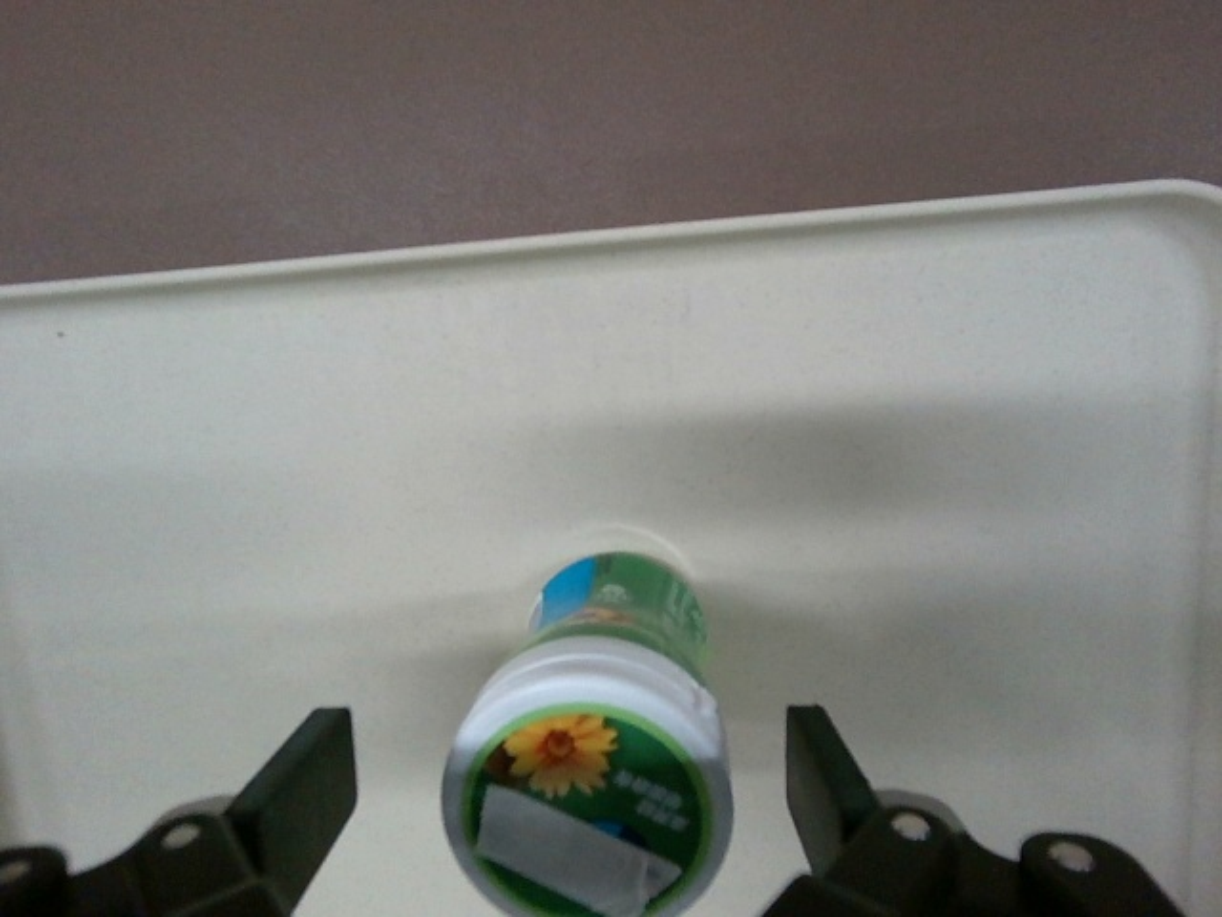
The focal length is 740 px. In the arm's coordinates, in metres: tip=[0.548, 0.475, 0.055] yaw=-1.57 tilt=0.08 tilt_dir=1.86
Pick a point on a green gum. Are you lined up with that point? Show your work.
Green gum: pixel (594, 755)
Going straight down, the gripper lands at: (573, 712)
Error right in the image ≈ 0.007 m
Error up in the image ≈ 0.003 m
Image right, in the arm's axes = (cos(yaw), sin(yaw)) = (cos(-1.57), sin(-1.57)) = (0.001, -1.000)
Image up, in the arm's axes = (-sin(yaw), cos(yaw)) = (1.000, 0.001)
Move = error right * image right + error up * image up = 0.007 * (0.001, -1.000) + 0.003 * (1.000, 0.001) = (0.003, -0.007) m
Target = tip + move = (0.548, 0.475) + (0.003, -0.007) = (0.551, 0.468) m
Length of the move = sqrt(0.003^2 + (-0.007)^2) = 0.008 m
Lined up (within 0.02 m)? 0.008 < 0.02, so yes
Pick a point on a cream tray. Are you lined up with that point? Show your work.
Cream tray: pixel (344, 438)
Going straight down, the gripper lands at: (573, 712)
Error right in the image ≈ -0.073 m
Error up in the image ≈ 0.052 m
Image right, in the arm's axes = (cos(yaw), sin(yaw)) = (cos(-1.57), sin(-1.57)) = (0.001, -1.000)
Image up, in the arm's axes = (-sin(yaw), cos(yaw)) = (1.000, 0.001)
Move = error right * image right + error up * image up = -0.073 * (0.001, -1.000) + 0.052 * (1.000, 0.001) = (0.052, 0.073) m
Target = tip + move = (0.548, 0.475) + (0.052, 0.073) = (0.600, 0.548) m
Length of the move = sqrt(0.052^2 + 0.073^2) = 0.090 m
Lined up (within 0.02 m)? 0.090 >= 0.02, so no
